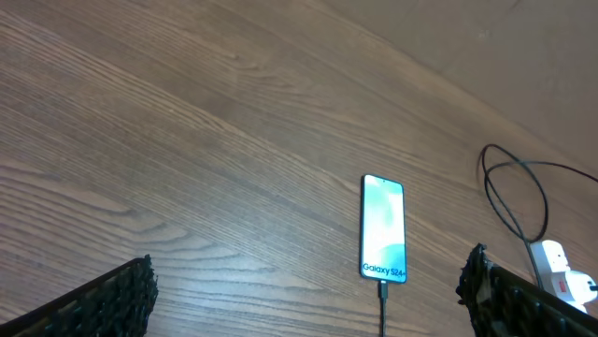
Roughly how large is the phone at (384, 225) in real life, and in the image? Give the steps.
Real size ≈ 15.3 cm
Opposite edges: (383, 279), (385, 178)
Size in pixels = √((385 - 383)² + (279 - 178)²) = 101 px
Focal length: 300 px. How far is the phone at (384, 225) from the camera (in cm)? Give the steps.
Distance = focal length · real size / size in pixels = 300 · 15.3 / 101 = 45.4 cm
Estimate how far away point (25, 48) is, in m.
0.364
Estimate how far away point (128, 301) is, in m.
0.080
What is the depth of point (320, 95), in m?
0.519
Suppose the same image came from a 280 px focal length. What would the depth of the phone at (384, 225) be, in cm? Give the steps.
Distance = focal length · real size / size in pixels = 280 · 15.3 / 101 = 42.4 cm
